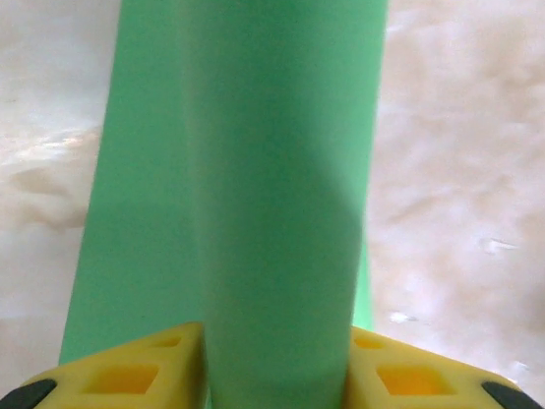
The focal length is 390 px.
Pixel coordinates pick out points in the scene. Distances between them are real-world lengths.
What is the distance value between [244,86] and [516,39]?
0.150 m

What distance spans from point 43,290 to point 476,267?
0.548ft

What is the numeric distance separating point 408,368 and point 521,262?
138 millimetres

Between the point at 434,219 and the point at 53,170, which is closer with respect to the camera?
the point at 53,170

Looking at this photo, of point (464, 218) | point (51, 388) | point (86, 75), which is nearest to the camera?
point (51, 388)

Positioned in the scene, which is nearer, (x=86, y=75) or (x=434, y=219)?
(x=86, y=75)

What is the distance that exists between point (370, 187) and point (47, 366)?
0.124 meters

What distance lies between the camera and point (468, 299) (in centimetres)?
17.2

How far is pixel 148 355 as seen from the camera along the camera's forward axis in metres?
0.073

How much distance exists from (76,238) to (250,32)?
0.324ft

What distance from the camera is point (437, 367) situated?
0.071 m

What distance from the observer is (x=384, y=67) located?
0.434 feet

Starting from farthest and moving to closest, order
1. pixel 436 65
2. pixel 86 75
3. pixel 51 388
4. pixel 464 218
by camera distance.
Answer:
pixel 464 218 > pixel 436 65 > pixel 86 75 > pixel 51 388

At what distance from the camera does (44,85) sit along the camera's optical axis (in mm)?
103

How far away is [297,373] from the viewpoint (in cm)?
5.6

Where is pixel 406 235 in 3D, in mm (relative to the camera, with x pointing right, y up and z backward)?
(53, -12, -153)

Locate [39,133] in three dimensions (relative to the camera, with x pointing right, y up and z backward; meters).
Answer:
(-0.065, 0.020, -0.106)

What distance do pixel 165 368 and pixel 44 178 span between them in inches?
2.81

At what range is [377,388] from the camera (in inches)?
2.47

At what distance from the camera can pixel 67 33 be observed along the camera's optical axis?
0.102 meters

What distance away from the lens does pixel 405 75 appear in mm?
136

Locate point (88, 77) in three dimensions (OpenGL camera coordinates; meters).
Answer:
(-0.051, 0.035, -0.106)
